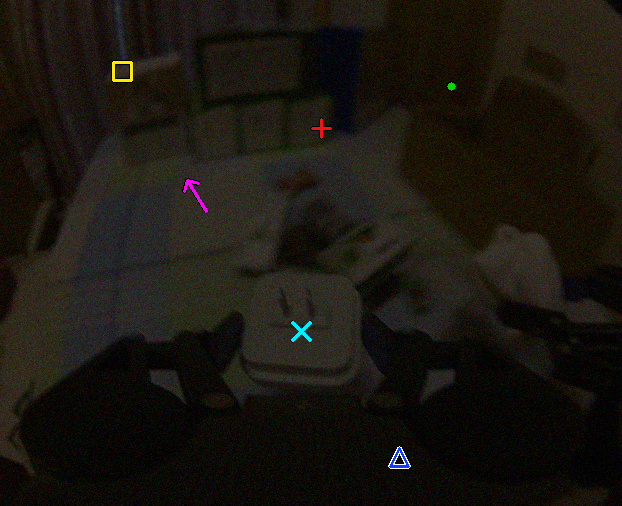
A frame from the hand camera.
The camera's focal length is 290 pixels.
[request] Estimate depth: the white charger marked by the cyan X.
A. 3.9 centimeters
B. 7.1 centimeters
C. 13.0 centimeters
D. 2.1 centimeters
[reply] C
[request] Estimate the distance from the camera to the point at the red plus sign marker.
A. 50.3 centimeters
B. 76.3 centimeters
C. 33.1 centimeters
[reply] A
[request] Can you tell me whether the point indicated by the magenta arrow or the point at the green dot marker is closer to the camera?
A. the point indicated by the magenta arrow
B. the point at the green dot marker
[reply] A
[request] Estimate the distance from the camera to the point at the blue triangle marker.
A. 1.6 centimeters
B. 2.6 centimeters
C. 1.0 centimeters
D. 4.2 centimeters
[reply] D
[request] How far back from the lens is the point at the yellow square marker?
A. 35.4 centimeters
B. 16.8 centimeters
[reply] A
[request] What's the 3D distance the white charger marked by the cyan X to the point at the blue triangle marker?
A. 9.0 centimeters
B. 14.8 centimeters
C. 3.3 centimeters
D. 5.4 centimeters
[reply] A
